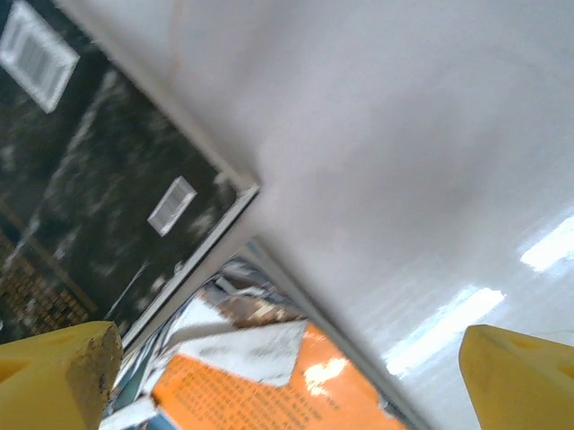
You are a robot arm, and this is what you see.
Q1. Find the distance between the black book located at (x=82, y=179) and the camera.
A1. Approx. 15.7 centimeters

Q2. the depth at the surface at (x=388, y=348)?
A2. Approx. 14.1 centimeters

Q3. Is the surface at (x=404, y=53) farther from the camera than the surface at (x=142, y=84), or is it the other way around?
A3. The surface at (x=142, y=84)

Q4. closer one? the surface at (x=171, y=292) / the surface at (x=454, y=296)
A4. The surface at (x=454, y=296)

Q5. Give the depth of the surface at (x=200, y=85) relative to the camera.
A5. Approx. 14.1 centimeters

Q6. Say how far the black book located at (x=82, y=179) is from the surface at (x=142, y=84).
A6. Approx. 5.3 centimeters

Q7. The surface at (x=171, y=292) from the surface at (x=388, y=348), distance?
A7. Approx. 9.6 centimeters

